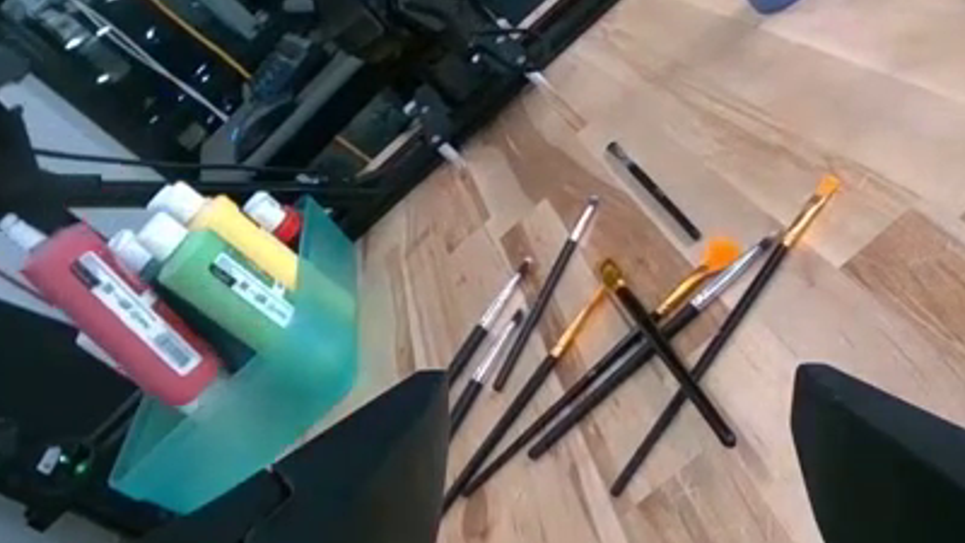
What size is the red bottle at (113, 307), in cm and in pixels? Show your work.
Actual span ~ 15.1 cm
Edge pixels: (30, 224), (199, 393)
Span in the image = sqrt((199 - 30)**2 + (393 - 224)**2) = 239 px
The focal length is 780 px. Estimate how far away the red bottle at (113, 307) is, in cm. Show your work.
Distance from the camera = focal length * actual span / span in the image = 780 * 15.1 / 239 = 49.3 cm
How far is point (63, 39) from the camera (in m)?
3.395
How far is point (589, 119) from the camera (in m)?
0.586
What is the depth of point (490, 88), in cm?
73.3
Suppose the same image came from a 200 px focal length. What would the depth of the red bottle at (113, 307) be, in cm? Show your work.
Distance from the camera = focal length * actual span / span in the image = 200 * 15.1 / 239 = 12.6 cm
